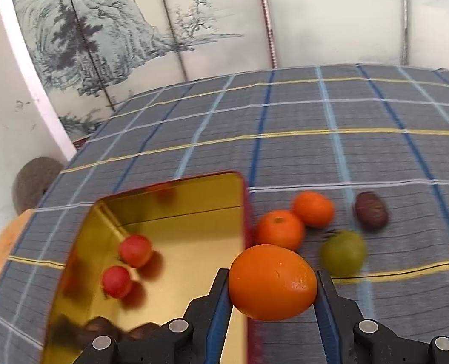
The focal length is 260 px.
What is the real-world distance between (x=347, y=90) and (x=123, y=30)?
113.7cm

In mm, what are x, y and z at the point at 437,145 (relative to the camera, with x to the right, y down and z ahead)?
(278, -58, 262)

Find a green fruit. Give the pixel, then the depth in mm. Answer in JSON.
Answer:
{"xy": [343, 252], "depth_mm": 169}

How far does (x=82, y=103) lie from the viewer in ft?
4.544

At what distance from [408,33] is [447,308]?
953 mm

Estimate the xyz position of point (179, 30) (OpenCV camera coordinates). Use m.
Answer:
(-0.227, -0.678, 1.031)

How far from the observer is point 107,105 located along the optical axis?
1.381m

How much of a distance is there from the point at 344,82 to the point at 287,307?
50.0 centimetres

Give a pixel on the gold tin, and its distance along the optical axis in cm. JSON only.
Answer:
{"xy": [185, 213], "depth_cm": 28.0}

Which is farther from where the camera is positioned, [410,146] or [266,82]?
[266,82]

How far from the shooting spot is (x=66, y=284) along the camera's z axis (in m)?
0.202

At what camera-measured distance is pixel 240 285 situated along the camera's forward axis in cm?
9.9

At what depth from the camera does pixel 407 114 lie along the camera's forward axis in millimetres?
331

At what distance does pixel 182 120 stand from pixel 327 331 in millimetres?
459

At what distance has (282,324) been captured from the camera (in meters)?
0.169

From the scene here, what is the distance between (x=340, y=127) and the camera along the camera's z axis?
0.339 meters

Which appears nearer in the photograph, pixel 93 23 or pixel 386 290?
pixel 386 290

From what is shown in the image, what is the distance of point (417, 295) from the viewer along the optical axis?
14.6cm

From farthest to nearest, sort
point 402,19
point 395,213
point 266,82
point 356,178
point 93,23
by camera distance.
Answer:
point 93,23 > point 402,19 > point 266,82 > point 356,178 > point 395,213
